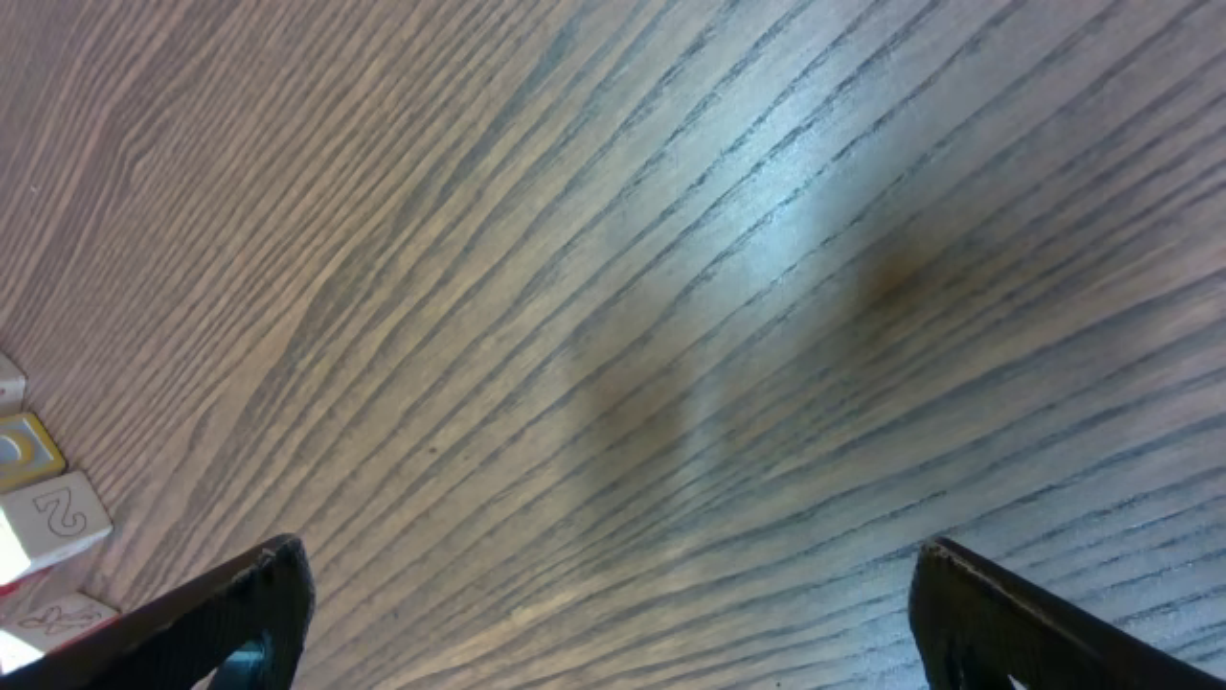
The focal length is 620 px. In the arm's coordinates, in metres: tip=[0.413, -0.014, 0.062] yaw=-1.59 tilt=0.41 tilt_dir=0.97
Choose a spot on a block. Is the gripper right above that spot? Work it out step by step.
Block: at (52, 514)
Going straight down, the gripper lands at: (701, 427)
Offset right in the picture ≈ -0.261 m
Offset up in the picture ≈ -0.068 m
Picture right, in the arm's axes = (cos(yaw), sin(yaw)) = (cos(-1.59), sin(-1.59)) = (-0.019, -1.000)
Picture up, in the arm's axes = (-sin(yaw), cos(yaw)) = (1.000, -0.019)
Move = offset right × picture right + offset up × picture up = -0.261 × (-0.019, -1.000) + (-0.068) × (1.000, -0.019) = (-0.063, 0.262) m
Target = tip + move = (0.413, -0.014) + (-0.063, 0.262) = (0.350, 0.248) m
Distance to move = √((-0.063)² + 0.262²) = 0.269 m
Lined up (within 0.02 m)? 0.269 ≥ 0.02, so no
